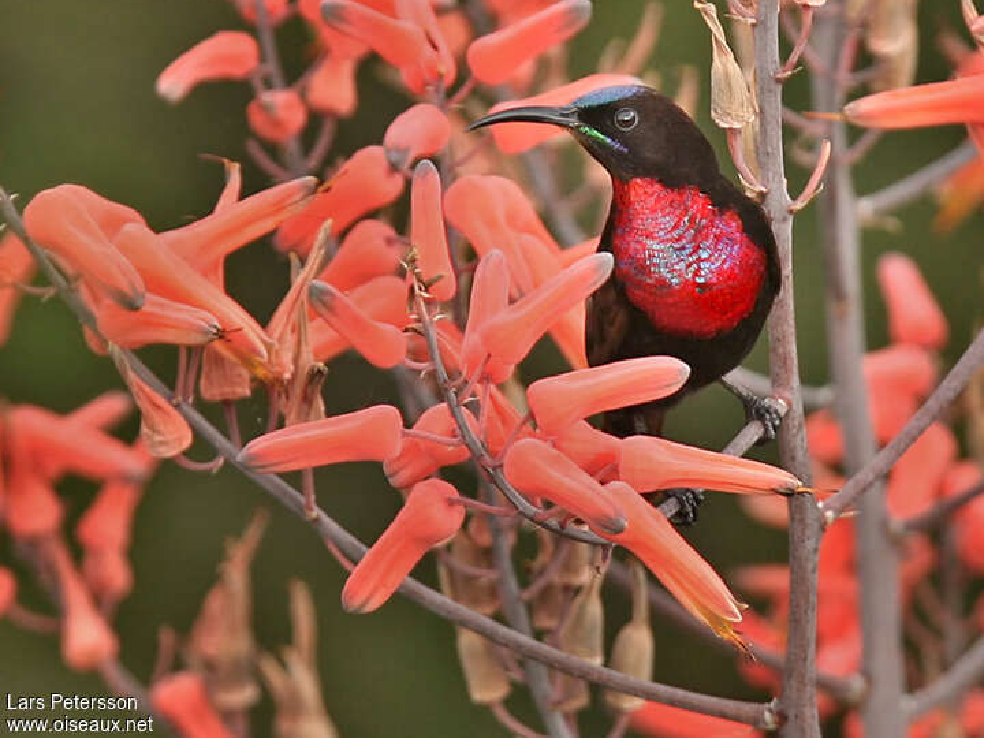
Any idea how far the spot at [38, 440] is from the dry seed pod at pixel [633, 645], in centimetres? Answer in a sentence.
The vector from the spot at [38, 440] to the dry seed pod at pixel [633, 645] has a length of 13.9 centimeters.

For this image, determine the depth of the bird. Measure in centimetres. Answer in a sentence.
The camera sees the bird at a depth of 44.4 centimeters.

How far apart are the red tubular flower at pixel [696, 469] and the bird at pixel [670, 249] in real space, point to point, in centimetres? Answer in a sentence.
The 3D distance between the red tubular flower at pixel [696, 469] and the bird at pixel [670, 249] comes to 5.3 centimeters.

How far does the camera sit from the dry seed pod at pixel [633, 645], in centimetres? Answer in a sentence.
Along the camera's viewing axis, the dry seed pod at pixel [633, 645] is 49.4 centimeters out.

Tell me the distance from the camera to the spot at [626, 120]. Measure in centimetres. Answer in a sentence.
The spot at [626, 120] sits 44.2 centimeters from the camera.

